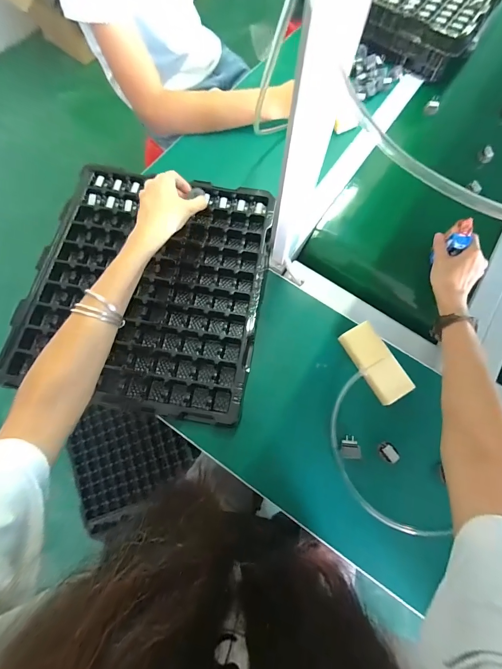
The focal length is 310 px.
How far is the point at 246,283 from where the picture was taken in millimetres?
515

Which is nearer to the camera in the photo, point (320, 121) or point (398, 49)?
point (320, 121)

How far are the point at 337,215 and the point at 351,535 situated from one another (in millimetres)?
514

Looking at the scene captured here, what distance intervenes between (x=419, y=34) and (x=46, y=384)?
0.938 meters

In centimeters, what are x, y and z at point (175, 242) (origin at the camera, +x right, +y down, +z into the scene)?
(-12.9, -15.8, 52.1)

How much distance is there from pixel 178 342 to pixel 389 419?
345mm

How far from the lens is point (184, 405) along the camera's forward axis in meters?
0.462

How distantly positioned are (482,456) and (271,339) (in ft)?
0.963

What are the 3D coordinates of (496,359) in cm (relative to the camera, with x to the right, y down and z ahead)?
(39.6, 3.8, 49.4)

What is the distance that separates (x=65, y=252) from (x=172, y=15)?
0.599 meters

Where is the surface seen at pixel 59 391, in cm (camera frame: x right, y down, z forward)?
(-20.1, 5.8, 33.7)

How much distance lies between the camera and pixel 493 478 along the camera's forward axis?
30.0 centimetres

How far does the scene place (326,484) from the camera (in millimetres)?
450

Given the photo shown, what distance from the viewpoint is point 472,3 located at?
24.74 inches

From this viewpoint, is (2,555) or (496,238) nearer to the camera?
(2,555)

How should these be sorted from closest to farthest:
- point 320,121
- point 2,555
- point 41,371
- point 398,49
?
point 2,555 < point 320,121 < point 41,371 < point 398,49

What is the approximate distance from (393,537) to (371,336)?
10.39 inches

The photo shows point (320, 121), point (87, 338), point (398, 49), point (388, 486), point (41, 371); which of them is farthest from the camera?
point (398, 49)

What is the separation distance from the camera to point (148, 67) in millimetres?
537

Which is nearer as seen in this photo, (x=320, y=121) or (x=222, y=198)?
(x=320, y=121)

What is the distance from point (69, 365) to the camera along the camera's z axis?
349 millimetres

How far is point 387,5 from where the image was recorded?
60.9cm

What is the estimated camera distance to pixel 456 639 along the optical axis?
24.1 centimetres
